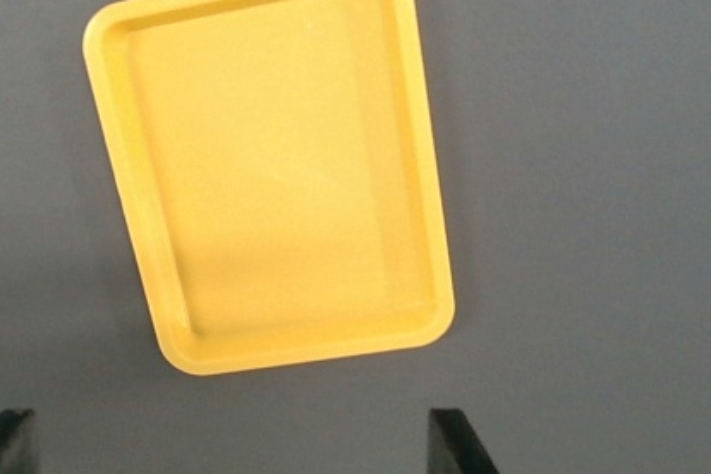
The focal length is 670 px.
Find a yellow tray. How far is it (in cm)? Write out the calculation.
Location: (273, 160)
Endpoints: (121, 201), (433, 141)
Span in pixels = √((433 − 121)² + (201 − 141)²) = 318 px
True span ≈ 26.7 cm
Depth = focal length × true span / span in pixels = 670 × 26.7 / 318 = 56.3 cm
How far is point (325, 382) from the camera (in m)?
0.63
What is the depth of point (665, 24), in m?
0.52
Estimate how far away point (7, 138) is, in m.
0.60
